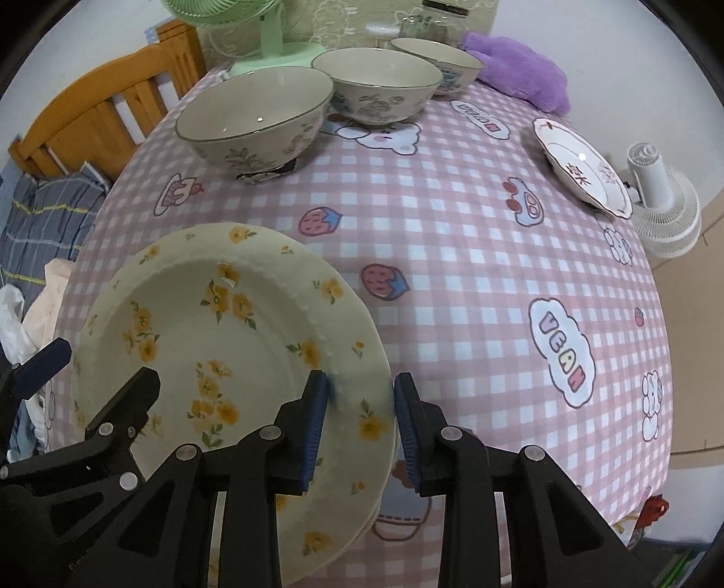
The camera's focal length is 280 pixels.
The pink checked cloth at (453,253) appears at a camera distance of one hundred ninety-six millimetres.
The camera depth at pixel (271,325) is one hundred forty-three millimetres.
From the viewpoint of this photo, pixel (370,134) is two hundred forty-two millimetres away.
